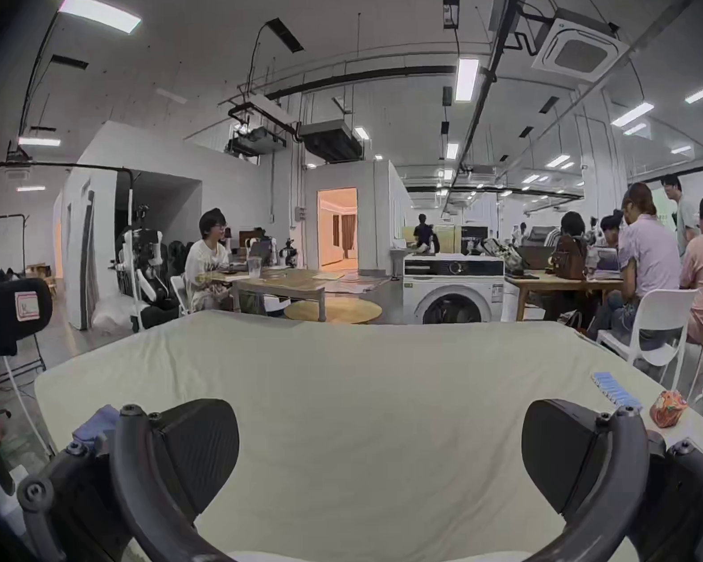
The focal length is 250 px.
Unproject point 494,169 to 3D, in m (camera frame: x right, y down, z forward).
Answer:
(4.668, -3.736, 6.969)

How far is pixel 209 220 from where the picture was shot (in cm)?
178.4

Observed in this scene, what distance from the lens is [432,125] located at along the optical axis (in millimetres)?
7066

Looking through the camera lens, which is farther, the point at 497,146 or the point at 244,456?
the point at 497,146

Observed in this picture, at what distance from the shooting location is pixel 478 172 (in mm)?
7094

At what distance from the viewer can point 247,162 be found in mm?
5445

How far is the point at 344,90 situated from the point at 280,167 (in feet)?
9.007

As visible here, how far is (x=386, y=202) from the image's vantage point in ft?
20.033

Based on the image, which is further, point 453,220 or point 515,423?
point 453,220

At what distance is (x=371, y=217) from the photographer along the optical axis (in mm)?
6234

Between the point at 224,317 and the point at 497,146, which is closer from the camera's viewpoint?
the point at 224,317

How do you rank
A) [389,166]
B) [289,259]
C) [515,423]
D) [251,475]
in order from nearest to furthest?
1. [251,475]
2. [515,423]
3. [289,259]
4. [389,166]

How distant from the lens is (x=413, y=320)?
4.685ft

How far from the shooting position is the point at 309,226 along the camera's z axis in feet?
21.539

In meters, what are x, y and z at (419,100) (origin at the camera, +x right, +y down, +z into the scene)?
(1.809, -5.211, 5.888)

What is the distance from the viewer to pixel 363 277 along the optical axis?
606.6cm

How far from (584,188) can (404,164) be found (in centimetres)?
568.8

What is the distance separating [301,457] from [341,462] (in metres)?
0.073

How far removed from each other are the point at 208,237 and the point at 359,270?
4.910m

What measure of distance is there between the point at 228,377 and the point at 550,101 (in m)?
8.782

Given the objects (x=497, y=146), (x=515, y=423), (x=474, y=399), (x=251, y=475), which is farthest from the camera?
(x=497, y=146)

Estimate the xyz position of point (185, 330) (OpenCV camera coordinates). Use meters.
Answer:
(-0.783, 0.229, 1.021)

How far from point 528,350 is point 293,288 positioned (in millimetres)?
1095
